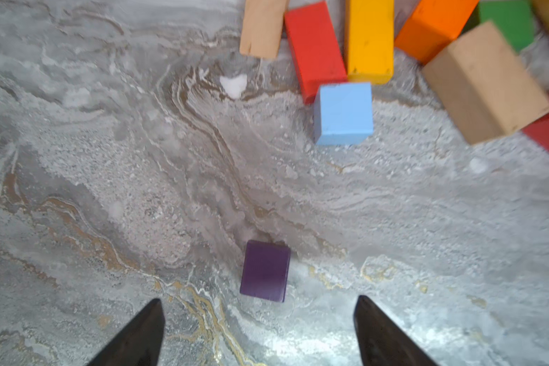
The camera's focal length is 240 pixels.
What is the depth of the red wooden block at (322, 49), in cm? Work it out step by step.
True size ≈ 3.1 cm
Edge pixels: (293, 58), (338, 45)
Size in pixels = √((338 - 293)² + (58 - 45)²) = 47 px
Depth = focal length × true size / size in pixels = 240 × 3.1 / 47 = 15.8 cm
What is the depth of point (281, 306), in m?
0.162
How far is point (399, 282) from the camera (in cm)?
15.7
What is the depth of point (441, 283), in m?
0.154
